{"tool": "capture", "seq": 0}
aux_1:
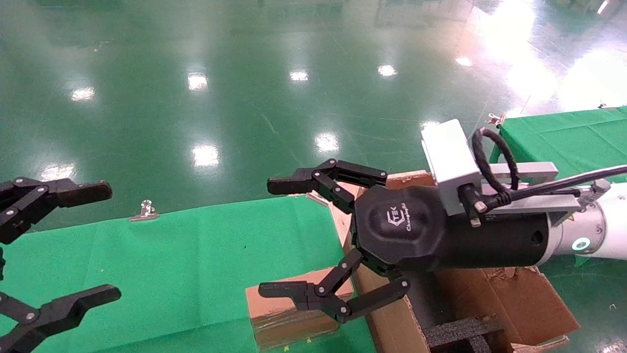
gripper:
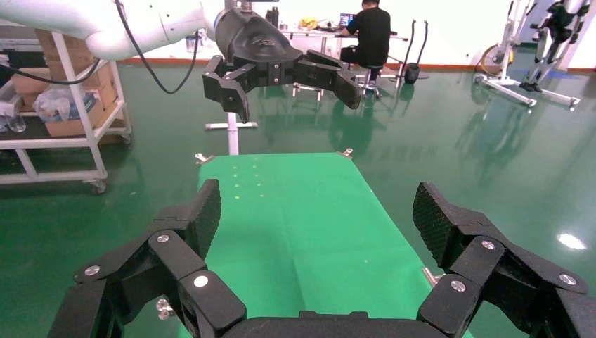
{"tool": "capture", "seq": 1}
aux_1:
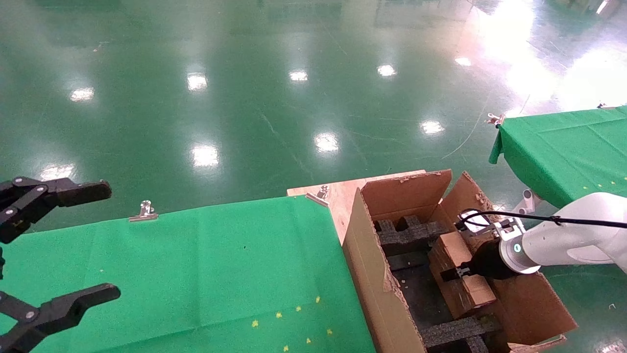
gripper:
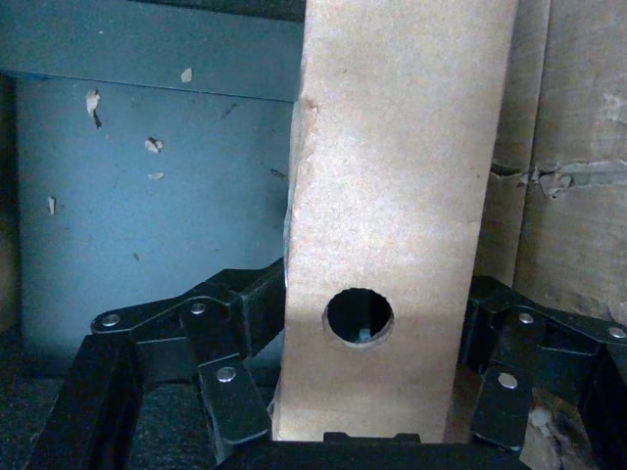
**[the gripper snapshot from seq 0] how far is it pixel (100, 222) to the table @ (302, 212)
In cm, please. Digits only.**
135.2

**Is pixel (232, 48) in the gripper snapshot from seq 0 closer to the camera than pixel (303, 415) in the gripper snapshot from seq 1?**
no

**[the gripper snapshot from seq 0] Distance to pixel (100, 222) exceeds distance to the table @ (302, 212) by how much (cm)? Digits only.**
73.0

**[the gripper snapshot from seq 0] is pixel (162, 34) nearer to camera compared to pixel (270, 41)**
no

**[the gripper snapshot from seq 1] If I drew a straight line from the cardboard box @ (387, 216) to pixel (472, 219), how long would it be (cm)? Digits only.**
2.3

